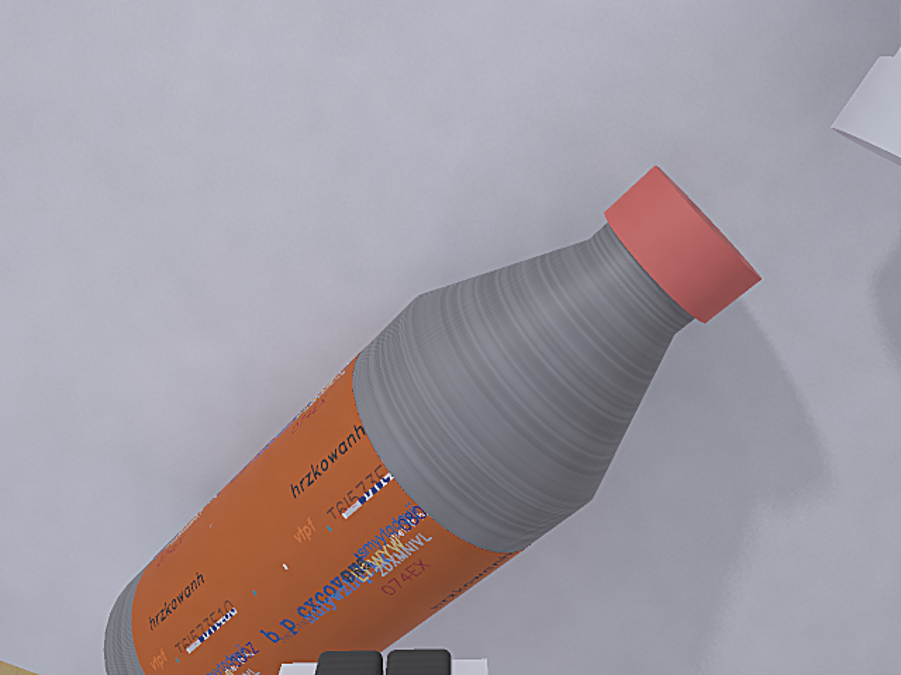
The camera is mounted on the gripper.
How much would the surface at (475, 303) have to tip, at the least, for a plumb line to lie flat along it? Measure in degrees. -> 21°.
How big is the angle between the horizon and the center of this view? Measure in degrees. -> 65°.
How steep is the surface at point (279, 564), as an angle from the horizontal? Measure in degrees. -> 25°.
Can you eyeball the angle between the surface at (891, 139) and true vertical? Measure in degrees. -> 46°.
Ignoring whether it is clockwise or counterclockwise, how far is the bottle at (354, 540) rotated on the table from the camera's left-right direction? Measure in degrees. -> 47°.
